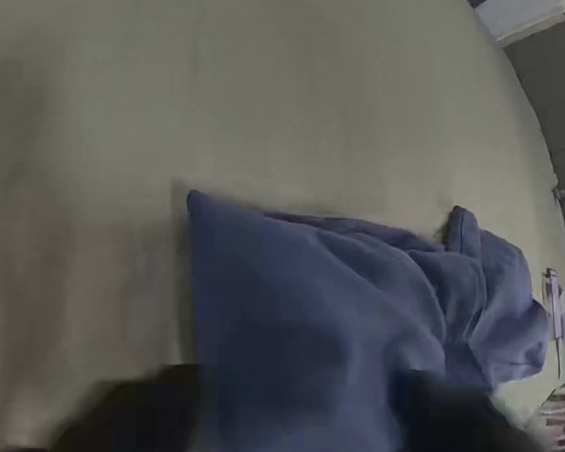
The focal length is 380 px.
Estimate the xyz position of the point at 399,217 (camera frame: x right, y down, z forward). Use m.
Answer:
(0.084, -0.006, 0.263)

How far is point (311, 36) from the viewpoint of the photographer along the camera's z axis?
239 millimetres

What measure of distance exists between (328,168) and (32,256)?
16.2 cm

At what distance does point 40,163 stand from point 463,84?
56.4cm

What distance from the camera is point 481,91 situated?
1.924ft

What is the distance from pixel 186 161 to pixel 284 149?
2.40 inches

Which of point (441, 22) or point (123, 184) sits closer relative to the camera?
point (123, 184)

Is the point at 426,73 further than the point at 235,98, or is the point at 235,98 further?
the point at 426,73

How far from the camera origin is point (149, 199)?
13.7 cm

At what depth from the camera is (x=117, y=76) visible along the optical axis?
0.136m

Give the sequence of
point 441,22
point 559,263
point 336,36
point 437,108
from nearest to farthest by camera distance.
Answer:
1. point 336,36
2. point 437,108
3. point 441,22
4. point 559,263

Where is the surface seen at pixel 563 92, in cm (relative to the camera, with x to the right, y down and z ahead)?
(89.3, -42.7, 93.0)

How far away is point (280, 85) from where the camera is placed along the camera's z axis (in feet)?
0.670

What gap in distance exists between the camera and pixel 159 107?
0.482 feet

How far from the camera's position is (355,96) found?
26.0 centimetres

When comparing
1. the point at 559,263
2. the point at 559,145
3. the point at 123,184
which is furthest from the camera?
the point at 559,145

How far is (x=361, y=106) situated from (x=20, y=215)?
230mm

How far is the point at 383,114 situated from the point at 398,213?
82mm

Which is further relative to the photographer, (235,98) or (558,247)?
(558,247)

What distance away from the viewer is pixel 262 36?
20.4 cm

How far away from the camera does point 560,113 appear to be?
0.928 metres

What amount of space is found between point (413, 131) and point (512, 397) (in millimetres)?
404

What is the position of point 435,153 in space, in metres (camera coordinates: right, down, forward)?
(0.148, -0.071, 0.342)
